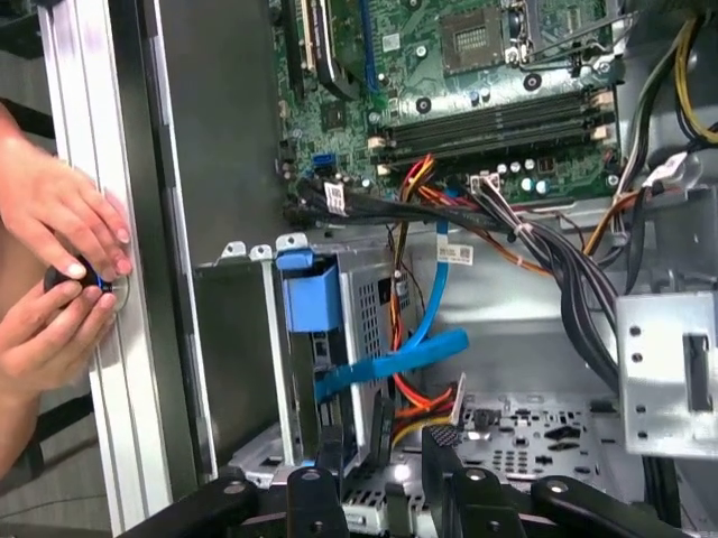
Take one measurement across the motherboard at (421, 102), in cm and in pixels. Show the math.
True span: about 24.0 cm
Edge pixels: (279, 102), (613, 102)
Apparent span = 613 - 279 = 334 px
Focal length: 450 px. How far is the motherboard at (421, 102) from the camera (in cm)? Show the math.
Distance = focal length * true span / apparent span = 450 * 24.0 / 334 = 32.3 cm
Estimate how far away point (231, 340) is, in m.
0.28
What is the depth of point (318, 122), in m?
0.36
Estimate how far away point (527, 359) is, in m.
0.33
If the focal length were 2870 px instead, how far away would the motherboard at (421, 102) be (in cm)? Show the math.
Distance = focal length * true span / apparent span = 2870 * 24.0 / 334 = 206.2 cm
